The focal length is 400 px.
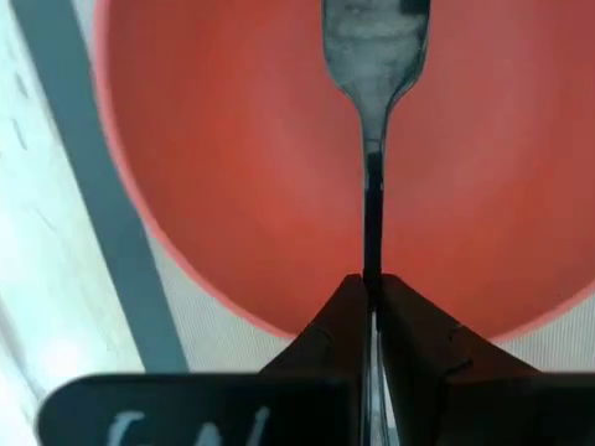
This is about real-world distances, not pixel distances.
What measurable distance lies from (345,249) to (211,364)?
0.395 feet

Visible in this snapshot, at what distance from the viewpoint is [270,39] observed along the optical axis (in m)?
0.145

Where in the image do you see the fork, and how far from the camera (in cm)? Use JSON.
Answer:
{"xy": [372, 74], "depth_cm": 9.4}

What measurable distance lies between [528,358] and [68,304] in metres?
0.243

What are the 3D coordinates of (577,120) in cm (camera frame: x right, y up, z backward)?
(9.0, 3.3, -12.1)

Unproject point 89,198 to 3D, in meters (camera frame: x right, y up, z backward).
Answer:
(-0.097, 0.011, -0.200)

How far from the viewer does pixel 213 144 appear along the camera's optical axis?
0.449ft

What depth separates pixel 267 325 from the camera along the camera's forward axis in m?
0.123

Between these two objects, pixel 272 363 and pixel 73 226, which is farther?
pixel 73 226

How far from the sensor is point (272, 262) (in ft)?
0.441

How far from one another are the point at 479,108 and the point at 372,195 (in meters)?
0.079

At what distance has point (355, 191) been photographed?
16.0cm

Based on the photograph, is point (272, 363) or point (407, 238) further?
point (407, 238)

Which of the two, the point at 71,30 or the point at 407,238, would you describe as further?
the point at 71,30

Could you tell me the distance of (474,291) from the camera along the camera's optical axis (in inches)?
5.06

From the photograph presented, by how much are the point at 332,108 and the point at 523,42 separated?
0.233 feet

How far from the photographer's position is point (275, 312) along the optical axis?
0.408ft

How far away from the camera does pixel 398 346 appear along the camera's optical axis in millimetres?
79
